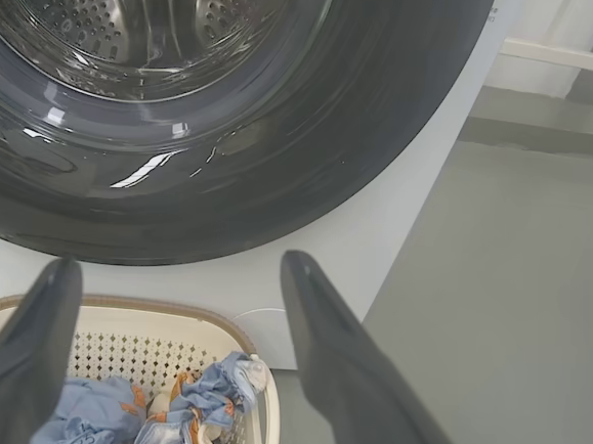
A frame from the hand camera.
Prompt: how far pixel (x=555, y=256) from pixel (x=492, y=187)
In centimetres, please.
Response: Around 21.4 centimetres

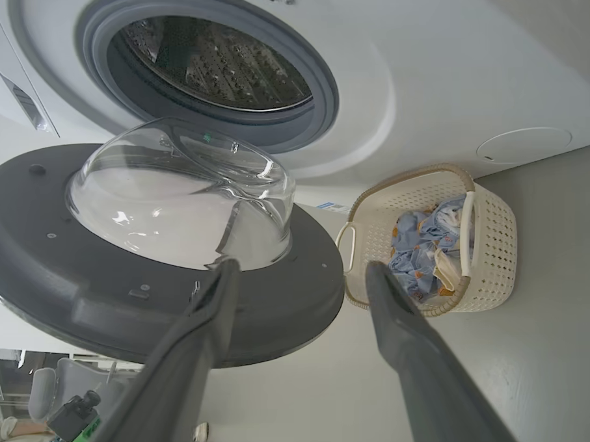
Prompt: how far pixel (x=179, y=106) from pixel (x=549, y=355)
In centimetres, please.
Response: Around 63.6 centimetres

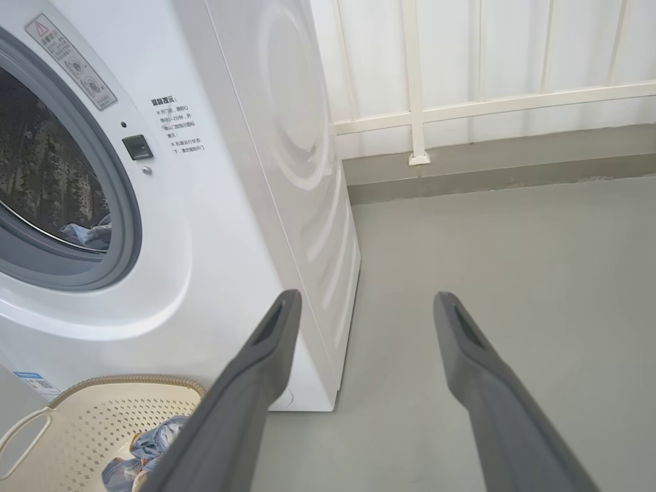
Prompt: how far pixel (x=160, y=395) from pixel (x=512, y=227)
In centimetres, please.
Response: Around 84.8 centimetres

